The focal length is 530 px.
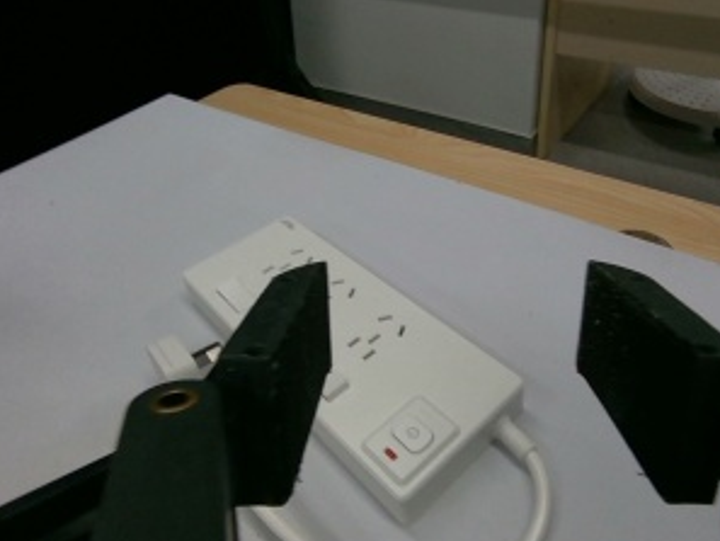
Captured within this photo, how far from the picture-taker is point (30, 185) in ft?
1.727

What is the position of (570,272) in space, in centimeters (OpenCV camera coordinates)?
(14.0, 0.2, 33.7)

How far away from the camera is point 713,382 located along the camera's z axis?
0.065 m

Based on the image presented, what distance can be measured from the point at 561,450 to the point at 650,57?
1.280 meters

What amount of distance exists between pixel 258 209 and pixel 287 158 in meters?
0.081

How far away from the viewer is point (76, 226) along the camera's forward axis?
18.15 inches

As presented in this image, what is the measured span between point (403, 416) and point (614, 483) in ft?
0.335

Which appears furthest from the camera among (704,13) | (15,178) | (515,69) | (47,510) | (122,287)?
(515,69)

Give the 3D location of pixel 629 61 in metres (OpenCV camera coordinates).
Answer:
(0.669, -0.519, 1.241)

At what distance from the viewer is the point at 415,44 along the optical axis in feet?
5.076

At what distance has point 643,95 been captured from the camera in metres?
1.576

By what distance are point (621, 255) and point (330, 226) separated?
21.2 cm

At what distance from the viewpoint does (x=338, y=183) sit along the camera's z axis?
45.8 centimetres

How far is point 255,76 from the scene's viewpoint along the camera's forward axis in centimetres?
146.7

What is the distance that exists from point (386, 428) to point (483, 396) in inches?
1.92

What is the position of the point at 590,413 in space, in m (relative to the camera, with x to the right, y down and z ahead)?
(0.118, 0.073, 0.260)

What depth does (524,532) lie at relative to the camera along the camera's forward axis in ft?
0.737

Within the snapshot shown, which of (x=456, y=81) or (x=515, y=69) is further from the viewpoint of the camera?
(x=456, y=81)

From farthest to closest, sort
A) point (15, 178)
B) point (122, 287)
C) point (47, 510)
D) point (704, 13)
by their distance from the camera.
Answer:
point (704, 13), point (15, 178), point (122, 287), point (47, 510)

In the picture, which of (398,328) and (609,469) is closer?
(609,469)

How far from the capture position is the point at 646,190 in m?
0.424

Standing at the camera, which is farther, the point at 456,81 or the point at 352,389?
the point at 456,81

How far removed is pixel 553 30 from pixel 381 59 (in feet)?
1.828
